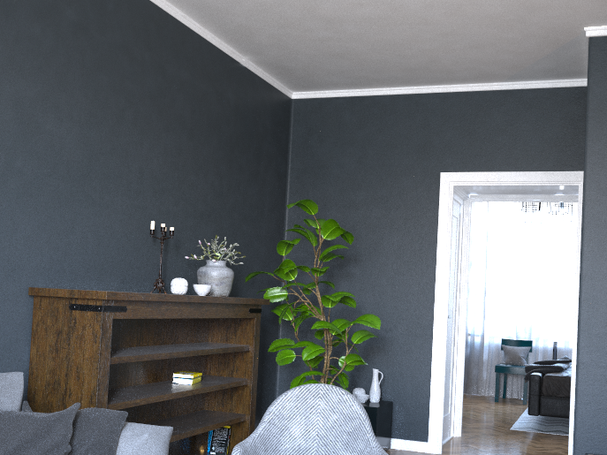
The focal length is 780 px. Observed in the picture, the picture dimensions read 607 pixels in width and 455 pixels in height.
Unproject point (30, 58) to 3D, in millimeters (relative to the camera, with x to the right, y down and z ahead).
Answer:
(-1324, -816, 3867)

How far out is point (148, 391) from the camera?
4.39 m

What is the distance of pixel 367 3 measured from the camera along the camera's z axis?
4853 mm

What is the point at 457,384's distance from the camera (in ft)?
23.3

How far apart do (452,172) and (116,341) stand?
318cm

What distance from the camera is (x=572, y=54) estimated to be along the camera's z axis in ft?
18.2

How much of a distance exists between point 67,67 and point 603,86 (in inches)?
127

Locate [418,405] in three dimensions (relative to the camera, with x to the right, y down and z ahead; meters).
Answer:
(0.94, 1.46, 6.31)

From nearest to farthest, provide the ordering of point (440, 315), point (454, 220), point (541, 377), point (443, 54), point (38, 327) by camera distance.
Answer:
point (38, 327) → point (443, 54) → point (440, 315) → point (454, 220) → point (541, 377)

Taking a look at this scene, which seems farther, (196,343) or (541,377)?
(541,377)

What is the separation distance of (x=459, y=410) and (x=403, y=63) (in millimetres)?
3192

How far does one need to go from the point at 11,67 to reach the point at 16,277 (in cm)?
99

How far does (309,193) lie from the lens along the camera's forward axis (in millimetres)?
6852

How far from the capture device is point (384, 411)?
240 inches

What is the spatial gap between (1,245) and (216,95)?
238 cm

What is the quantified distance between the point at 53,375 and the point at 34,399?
0.16m

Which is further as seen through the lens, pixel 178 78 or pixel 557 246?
pixel 557 246

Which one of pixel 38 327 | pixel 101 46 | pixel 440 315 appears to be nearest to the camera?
pixel 38 327

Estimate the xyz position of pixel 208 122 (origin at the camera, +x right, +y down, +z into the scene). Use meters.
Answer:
(-0.67, -0.74, 5.56)

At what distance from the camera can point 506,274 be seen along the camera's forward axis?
10.6 meters

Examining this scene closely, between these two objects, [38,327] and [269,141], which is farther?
[269,141]

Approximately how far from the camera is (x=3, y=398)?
10.5ft

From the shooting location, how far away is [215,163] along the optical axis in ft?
18.6
